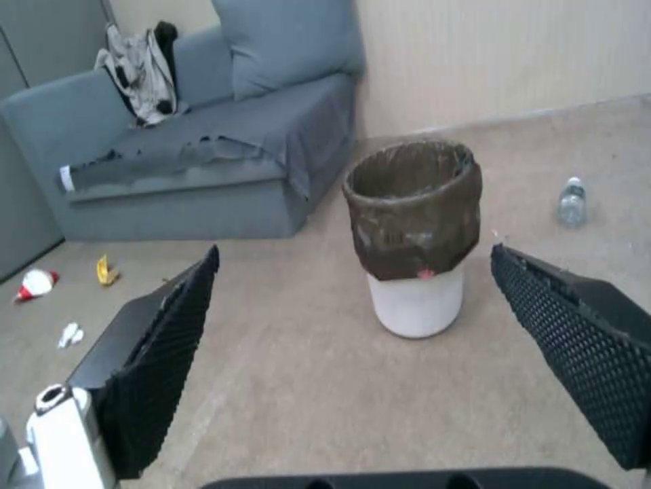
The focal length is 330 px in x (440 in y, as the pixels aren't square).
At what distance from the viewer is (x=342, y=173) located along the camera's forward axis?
60.43 inches

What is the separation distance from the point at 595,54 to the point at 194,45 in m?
1.85

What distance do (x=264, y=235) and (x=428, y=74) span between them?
97.7 cm

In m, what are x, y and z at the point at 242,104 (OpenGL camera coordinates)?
(-0.392, 0.503, -1.553)

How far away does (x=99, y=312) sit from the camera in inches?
43.75

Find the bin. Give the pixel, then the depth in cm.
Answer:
(413, 238), 57.3 cm

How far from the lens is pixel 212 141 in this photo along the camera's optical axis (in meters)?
1.10

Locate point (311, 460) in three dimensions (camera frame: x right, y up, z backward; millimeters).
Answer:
(-25, -265, -556)

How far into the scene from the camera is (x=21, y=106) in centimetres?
151.7

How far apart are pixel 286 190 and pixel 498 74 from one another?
1.06m

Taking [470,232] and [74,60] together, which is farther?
[74,60]

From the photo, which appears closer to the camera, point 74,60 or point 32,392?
point 32,392

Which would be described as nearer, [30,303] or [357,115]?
[30,303]

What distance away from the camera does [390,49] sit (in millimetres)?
1577

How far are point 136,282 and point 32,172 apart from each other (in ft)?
3.01

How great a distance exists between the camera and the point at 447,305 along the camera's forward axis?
0.67 m

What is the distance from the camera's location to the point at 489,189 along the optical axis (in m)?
1.09

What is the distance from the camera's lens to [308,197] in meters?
1.07
